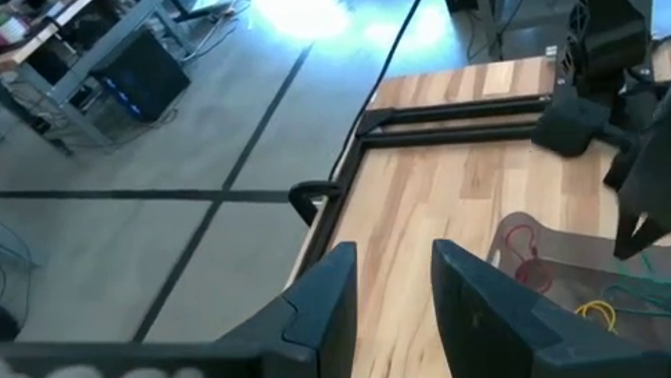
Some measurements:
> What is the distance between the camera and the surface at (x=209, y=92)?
Maybe 342.2 centimetres.
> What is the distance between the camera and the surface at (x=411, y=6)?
Maybe 285.2 centimetres.
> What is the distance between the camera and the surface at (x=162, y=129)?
Maybe 337.0 centimetres.
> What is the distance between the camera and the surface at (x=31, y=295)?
Maybe 266.4 centimetres.
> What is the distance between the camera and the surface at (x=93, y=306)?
Maybe 234.0 centimetres.
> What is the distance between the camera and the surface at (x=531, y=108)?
Maybe 65.2 centimetres.
